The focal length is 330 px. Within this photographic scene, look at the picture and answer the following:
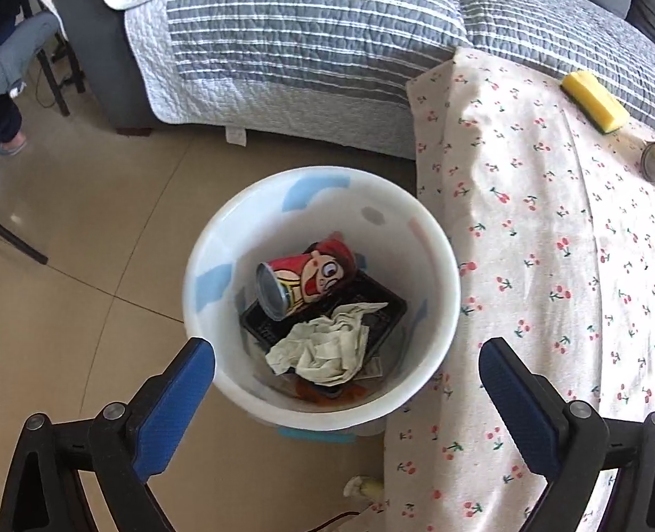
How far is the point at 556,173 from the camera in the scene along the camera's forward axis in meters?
0.229

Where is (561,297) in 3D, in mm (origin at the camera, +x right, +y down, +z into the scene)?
(162, 24, 185)

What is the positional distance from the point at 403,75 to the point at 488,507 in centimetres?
46.2

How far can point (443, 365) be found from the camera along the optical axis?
190mm

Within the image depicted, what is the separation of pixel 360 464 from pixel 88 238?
2.201 ft

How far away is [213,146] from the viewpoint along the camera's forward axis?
2.125 feet

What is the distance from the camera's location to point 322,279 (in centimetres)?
26.7

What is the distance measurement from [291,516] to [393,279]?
38.6cm

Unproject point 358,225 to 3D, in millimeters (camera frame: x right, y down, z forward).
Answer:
(28, -35, 286)

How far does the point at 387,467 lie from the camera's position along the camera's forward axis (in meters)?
0.236

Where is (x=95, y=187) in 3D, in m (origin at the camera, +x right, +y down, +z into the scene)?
(-0.552, -0.175, 0.615)

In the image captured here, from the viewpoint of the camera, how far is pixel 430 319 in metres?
0.216

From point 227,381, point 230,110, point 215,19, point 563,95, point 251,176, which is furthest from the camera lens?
point 251,176

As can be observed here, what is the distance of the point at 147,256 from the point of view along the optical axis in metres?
0.546

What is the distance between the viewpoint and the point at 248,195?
0.234 meters

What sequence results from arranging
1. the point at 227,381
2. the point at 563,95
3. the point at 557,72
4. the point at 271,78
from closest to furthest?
1. the point at 227,381
2. the point at 563,95
3. the point at 557,72
4. the point at 271,78

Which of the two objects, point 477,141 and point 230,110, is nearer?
point 477,141

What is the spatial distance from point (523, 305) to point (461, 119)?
0.587ft

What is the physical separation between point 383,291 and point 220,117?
0.441 metres

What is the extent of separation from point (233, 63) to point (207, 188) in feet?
0.843

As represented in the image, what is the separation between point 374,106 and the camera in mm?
436

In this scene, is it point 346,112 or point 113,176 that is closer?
point 346,112

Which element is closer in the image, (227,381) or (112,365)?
(227,381)
